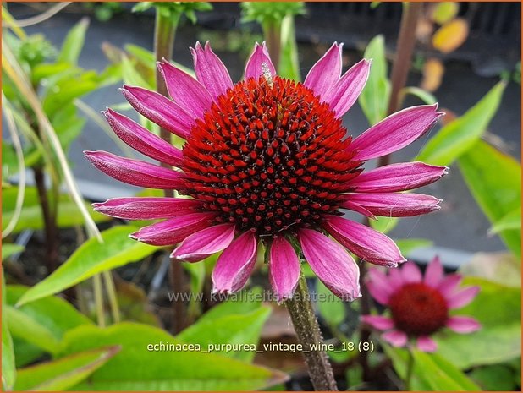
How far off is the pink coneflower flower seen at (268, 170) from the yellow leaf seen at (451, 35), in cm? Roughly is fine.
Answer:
The pink coneflower flower seen at (268, 170) lies at a distance from the yellow leaf seen at (451, 35) of about 45 centimetres.
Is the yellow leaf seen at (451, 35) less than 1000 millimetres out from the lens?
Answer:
yes
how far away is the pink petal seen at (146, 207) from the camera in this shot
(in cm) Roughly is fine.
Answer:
The camera is separated from the pink petal seen at (146, 207) by 22 centimetres.
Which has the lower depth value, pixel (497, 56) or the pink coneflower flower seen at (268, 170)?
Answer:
Of pixel (497, 56) and the pink coneflower flower seen at (268, 170), the shallower in depth is the pink coneflower flower seen at (268, 170).
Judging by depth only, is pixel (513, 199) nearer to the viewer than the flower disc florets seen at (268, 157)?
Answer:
no
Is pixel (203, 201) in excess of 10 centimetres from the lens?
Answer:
yes
